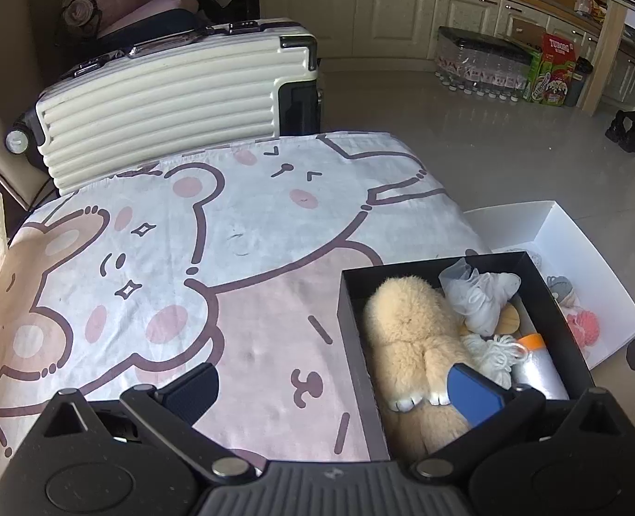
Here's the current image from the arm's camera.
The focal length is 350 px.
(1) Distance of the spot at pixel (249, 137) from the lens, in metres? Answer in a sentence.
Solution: I'd say 0.549 meters.
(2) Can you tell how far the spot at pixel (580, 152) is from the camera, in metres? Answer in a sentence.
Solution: The camera is 0.997 meters from the spot at pixel (580, 152).
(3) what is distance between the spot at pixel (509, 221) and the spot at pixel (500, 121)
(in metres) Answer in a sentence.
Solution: That's roughly 0.723 meters.
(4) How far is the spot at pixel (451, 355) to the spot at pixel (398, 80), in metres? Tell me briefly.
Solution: roughly 1.328 meters
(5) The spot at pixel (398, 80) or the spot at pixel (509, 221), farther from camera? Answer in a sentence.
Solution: My answer is the spot at pixel (398, 80).
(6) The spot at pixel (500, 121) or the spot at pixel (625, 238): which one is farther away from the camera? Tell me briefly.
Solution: Looks like the spot at pixel (500, 121).
